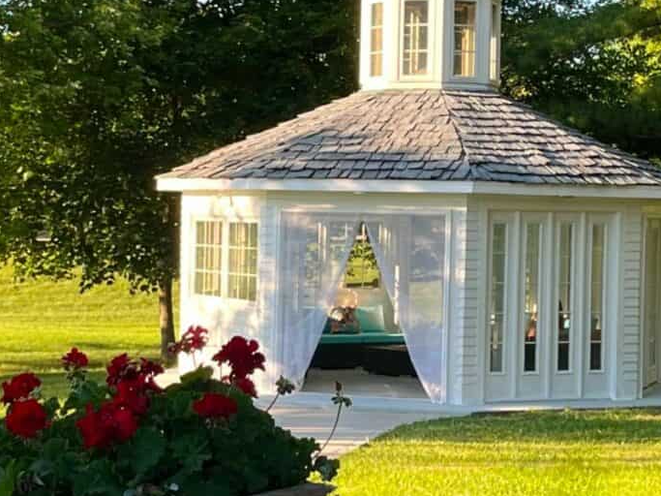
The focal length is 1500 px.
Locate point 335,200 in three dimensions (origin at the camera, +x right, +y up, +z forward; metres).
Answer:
(0.05, 0.54, 16.94)

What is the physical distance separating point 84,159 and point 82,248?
1.59 m

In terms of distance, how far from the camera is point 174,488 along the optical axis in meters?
5.05

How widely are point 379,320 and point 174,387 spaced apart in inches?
623

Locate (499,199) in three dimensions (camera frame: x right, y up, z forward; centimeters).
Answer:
(186, 54, 1655)

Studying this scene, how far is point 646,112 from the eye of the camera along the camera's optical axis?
2212 cm

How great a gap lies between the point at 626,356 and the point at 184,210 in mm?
5683

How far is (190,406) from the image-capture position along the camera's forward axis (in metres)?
5.33

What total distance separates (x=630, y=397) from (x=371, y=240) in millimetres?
3536

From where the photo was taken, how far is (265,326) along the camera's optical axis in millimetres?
17296

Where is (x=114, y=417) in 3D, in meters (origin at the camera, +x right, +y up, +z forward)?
(-0.73, -0.57, 5.07)

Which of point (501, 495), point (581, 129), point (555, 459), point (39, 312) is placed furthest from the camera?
point (39, 312)

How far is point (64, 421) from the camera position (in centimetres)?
541

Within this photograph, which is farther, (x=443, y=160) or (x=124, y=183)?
(x=124, y=183)

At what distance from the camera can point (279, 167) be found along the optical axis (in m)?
17.0

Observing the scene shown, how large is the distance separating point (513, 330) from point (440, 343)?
83 cm

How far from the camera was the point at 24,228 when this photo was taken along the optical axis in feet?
81.6

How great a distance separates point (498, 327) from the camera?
16767mm

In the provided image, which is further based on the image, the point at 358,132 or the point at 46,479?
the point at 358,132

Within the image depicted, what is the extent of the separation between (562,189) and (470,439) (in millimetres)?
4048

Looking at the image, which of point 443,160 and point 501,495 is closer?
point 501,495

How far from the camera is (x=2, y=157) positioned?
24336mm

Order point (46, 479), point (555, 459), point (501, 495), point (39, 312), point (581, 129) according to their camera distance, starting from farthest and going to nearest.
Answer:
point (39, 312)
point (581, 129)
point (555, 459)
point (501, 495)
point (46, 479)
